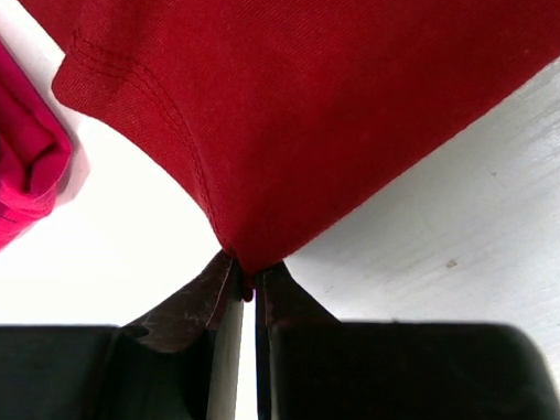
In this image, the depth of the point at x=435, y=289 is roughly 137 millimeters.
The camera depth at the point at x=302, y=252 is 150 millimeters.
By my estimate, the point at x=350, y=10 is 101 millimeters from the camera.
In this image, the depth of the point at x=126, y=230 is roughly 181 millimeters.
Of the point at x=245, y=208 and the point at x=528, y=96, the one farther from the camera is the point at x=245, y=208.
Along the camera's viewing axis, the point at x=318, y=35 is 107 millimeters out.
Between the point at x=126, y=230 and the point at x=435, y=289, the distance is 124 millimeters.
